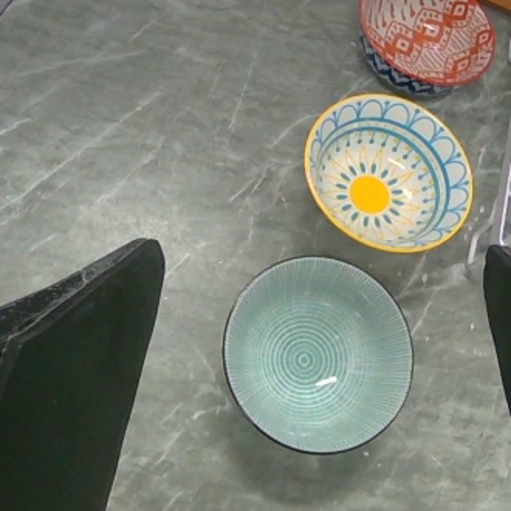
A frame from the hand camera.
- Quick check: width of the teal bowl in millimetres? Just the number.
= 112
